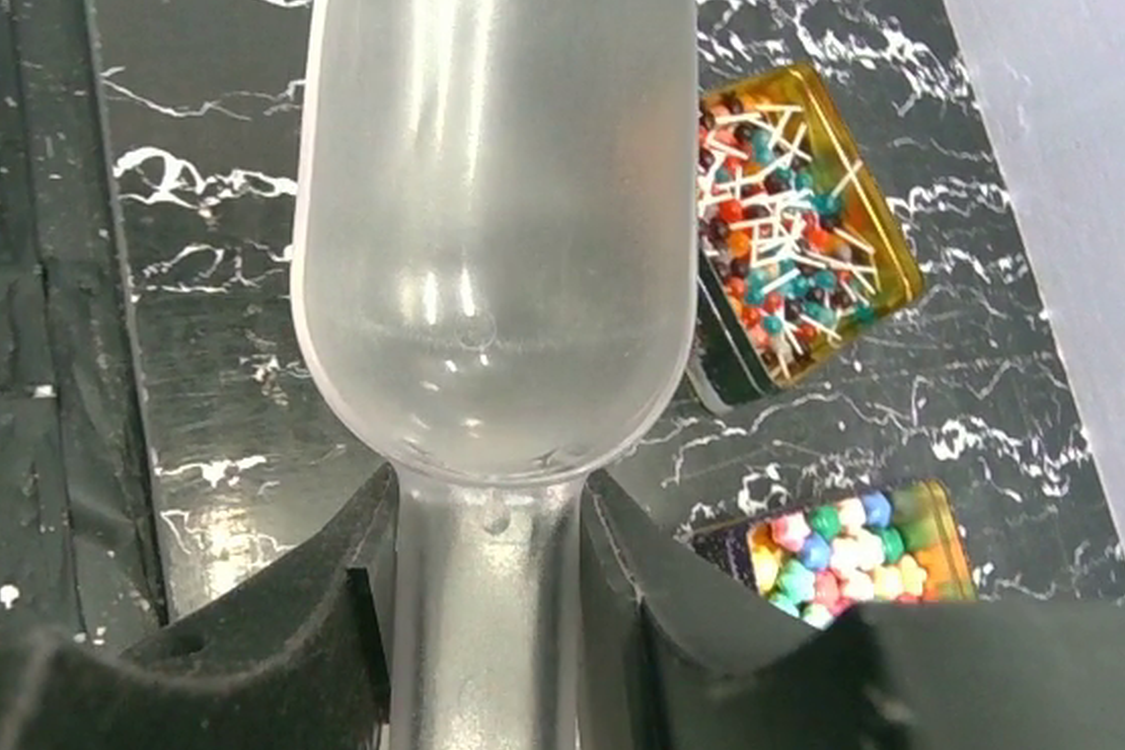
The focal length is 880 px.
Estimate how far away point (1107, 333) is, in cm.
69.0
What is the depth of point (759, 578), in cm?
46.7
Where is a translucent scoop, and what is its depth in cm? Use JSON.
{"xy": [491, 264], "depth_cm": 13.2}
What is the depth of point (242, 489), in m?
0.371
